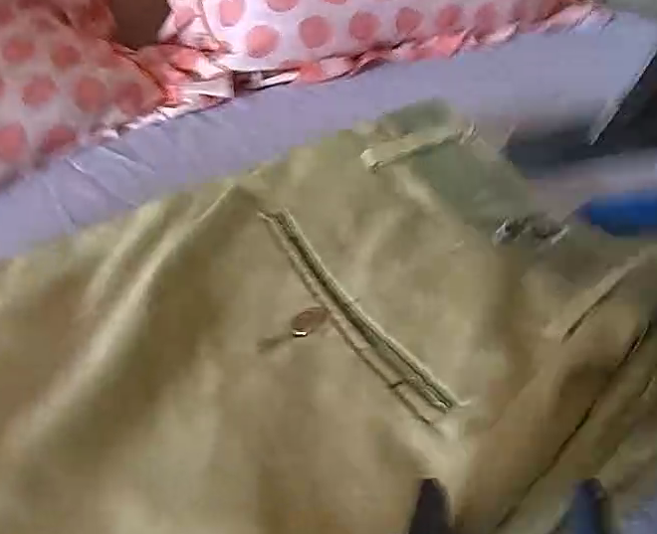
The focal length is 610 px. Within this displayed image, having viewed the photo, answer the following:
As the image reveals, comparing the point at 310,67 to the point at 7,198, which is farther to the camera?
the point at 310,67

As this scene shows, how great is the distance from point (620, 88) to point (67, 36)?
452mm

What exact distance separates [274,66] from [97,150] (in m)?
0.155

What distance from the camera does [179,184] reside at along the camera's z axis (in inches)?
15.06

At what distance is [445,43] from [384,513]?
0.457 m

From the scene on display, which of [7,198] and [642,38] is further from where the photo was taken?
[642,38]

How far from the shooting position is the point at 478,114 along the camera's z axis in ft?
1.346

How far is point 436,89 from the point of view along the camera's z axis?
1.528 feet

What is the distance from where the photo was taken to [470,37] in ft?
1.741

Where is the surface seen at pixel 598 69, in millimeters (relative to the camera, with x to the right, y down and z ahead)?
(228, -184, 488)

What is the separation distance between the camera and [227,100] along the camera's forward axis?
497mm

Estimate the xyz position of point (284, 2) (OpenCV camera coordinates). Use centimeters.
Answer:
(-4.7, -21.3, 46.6)

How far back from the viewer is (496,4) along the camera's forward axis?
0.516 m

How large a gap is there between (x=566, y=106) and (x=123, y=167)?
1.056 feet

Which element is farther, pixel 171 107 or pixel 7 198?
pixel 171 107

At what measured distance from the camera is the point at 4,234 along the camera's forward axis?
378 mm

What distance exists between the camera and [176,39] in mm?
534
